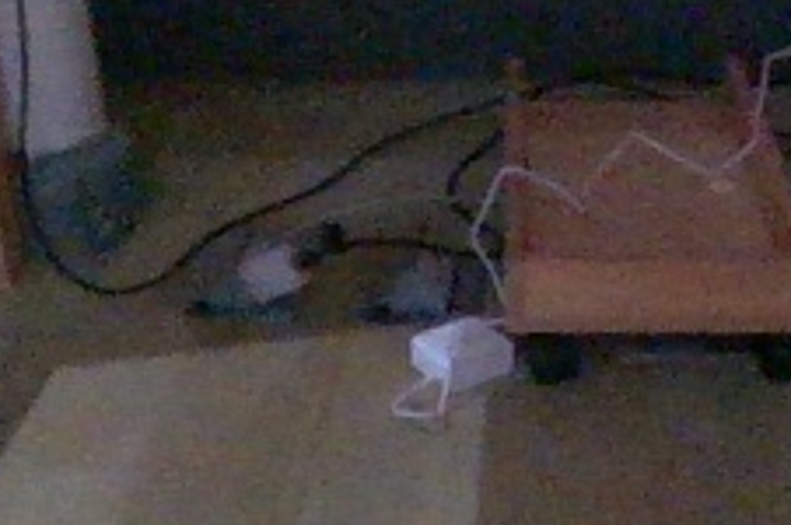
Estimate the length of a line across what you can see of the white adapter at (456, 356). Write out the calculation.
Actual size ≈ 7.4 cm
Opposite edges: (419, 370), (504, 339)
Size in the image = sqrt((504 - 419)^2 + (370 - 339)^2) = 90 px
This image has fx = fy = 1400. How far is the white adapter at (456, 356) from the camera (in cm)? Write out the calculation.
Depth = focal length * actual size / size in the image = 1400 * 7.4 / 90 = 115.1 cm
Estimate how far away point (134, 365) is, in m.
1.16
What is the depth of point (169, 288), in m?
1.27
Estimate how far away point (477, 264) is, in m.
1.28
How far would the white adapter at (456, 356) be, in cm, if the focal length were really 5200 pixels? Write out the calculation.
Depth = focal length * actual size / size in the image = 5200 * 7.4 / 90 = 427.6 cm
